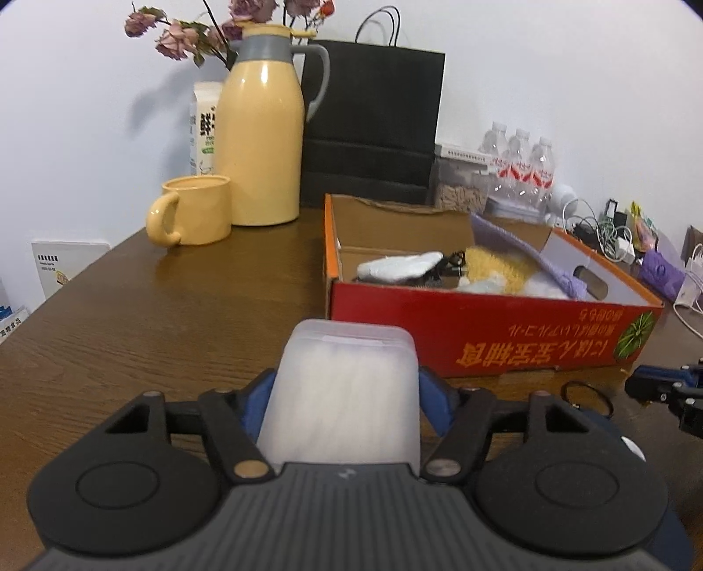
Query: Give me the difference in range between the spot at (440, 21) and the spot at (200, 59), the first being farther. Measure in centimetres.
Result: 8.8
Query: What depth would a depth sensor at the camera report for the spot at (476, 322)? Measure in centimetres.
Result: 19.0
Query: How far is the spot at (390, 209) from where the picture was taken? Measure in centimetres.
Result: 38.2
